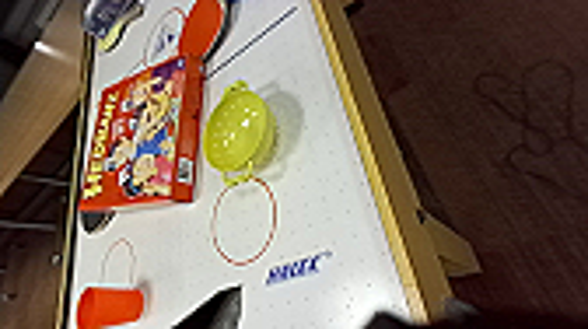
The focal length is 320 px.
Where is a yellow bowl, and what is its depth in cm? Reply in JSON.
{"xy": [239, 131], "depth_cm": 46.8}
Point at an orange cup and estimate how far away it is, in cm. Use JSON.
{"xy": [110, 306], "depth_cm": 48.9}
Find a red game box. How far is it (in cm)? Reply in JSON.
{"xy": [138, 173], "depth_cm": 54.5}
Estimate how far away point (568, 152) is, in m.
0.822
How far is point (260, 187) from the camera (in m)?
0.432
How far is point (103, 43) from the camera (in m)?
0.937
